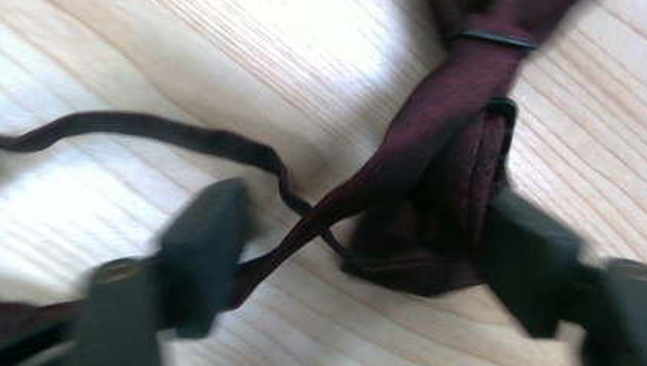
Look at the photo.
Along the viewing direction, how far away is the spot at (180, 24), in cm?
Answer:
9.2 centimeters
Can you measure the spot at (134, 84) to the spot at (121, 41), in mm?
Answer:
12 millimeters
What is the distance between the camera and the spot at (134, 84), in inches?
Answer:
3.7 inches
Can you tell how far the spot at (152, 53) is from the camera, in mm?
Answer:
93 millimeters
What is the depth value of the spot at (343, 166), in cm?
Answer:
10.3 centimeters
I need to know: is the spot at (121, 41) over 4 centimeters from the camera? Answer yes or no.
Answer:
Yes
